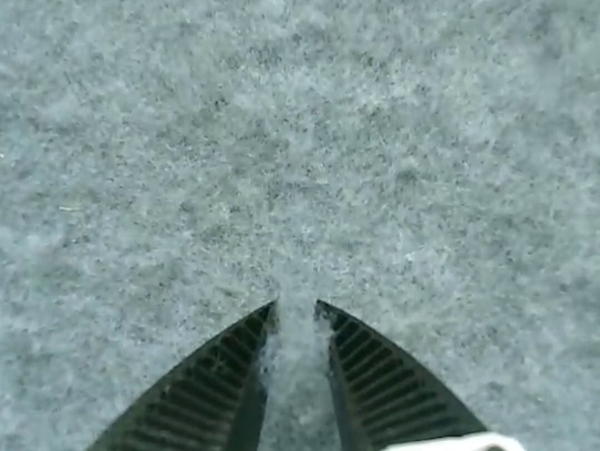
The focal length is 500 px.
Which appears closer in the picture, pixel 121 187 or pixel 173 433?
pixel 173 433

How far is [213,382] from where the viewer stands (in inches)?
3.85

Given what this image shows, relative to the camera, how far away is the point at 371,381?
0.098m

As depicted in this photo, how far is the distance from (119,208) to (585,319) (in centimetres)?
12.4

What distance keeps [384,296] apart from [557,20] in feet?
0.274

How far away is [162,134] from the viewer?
0.139 m

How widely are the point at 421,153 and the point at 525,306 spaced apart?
47 millimetres

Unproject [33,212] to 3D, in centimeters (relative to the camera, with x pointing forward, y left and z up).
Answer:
(14.1, 7.4, 0.4)

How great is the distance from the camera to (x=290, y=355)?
0.423 ft

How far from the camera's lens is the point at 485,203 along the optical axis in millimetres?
127

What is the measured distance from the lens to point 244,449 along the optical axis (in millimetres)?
96

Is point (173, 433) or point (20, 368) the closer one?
point (173, 433)

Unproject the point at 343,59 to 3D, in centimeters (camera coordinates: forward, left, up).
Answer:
(13.5, -1.2, 4.4)

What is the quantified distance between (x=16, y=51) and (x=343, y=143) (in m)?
0.097

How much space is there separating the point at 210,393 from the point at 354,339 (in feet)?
0.115

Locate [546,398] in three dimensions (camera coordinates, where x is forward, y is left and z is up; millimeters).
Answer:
(121, -61, -43)

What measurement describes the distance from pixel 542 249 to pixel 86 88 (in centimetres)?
12.9

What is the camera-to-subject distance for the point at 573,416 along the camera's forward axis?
0.393 feet

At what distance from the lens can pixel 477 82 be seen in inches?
5.12

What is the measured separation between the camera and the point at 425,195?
129mm
